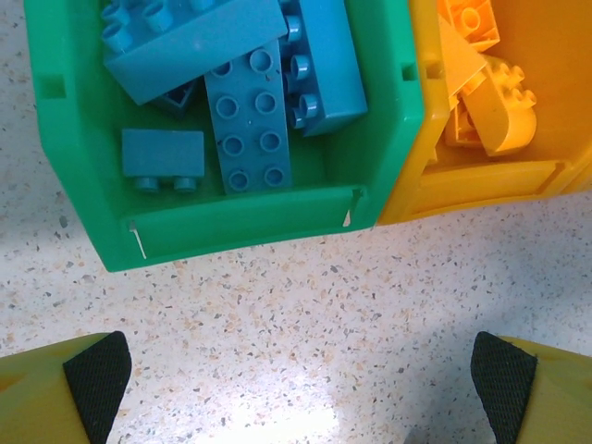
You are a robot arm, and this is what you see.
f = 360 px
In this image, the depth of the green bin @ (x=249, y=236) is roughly 15.5 centimeters.
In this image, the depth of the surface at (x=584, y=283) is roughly 25.5 centimeters.
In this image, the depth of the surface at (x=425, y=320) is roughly 21.7 centimeters.
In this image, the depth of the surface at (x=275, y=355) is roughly 19.1 centimeters.
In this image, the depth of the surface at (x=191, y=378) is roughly 17.8 centimeters.
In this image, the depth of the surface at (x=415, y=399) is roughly 21.4 centimeters.
